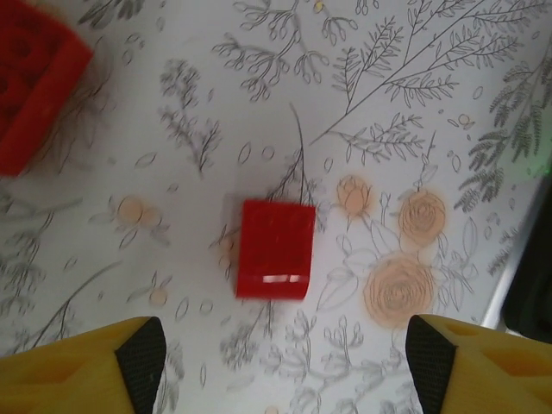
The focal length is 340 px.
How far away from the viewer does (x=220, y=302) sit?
16.1cm

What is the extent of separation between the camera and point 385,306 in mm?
174

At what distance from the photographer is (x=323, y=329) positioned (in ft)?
0.555

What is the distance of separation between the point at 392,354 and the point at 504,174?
11.5 centimetres

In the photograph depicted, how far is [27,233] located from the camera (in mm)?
148

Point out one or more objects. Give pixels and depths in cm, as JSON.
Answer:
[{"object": "red brick", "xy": [276, 251], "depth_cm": 14.5}, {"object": "tabletop", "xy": [414, 103], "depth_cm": 17.3}]

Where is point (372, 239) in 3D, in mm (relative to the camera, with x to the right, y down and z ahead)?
(48, 16, 171)

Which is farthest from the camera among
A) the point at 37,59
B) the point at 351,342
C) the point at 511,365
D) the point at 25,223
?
the point at 351,342

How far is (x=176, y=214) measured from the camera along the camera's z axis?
157 mm

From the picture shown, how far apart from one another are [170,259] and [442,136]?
0.496 ft

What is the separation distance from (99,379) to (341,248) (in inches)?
4.93

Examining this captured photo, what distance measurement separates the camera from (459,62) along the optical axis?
0.176 meters

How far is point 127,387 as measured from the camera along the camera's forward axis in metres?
0.073

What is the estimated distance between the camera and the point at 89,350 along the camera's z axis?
71 millimetres

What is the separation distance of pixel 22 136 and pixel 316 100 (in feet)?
0.415

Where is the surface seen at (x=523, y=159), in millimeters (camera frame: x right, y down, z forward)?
(134, -27, 183)

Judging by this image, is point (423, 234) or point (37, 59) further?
point (423, 234)

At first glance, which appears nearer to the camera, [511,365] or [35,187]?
[511,365]
